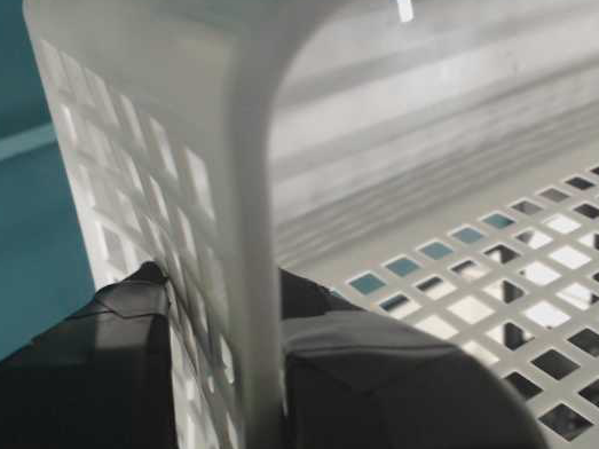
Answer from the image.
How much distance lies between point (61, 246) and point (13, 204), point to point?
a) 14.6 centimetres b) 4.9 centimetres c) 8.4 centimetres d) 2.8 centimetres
b)
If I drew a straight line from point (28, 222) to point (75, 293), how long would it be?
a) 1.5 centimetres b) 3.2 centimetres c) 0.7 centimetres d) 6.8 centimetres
d)
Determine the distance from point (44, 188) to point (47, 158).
2.1 centimetres
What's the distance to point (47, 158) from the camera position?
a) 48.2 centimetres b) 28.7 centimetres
a)
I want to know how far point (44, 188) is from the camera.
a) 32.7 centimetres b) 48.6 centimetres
b)
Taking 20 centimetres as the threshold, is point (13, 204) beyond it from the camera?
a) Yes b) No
a)
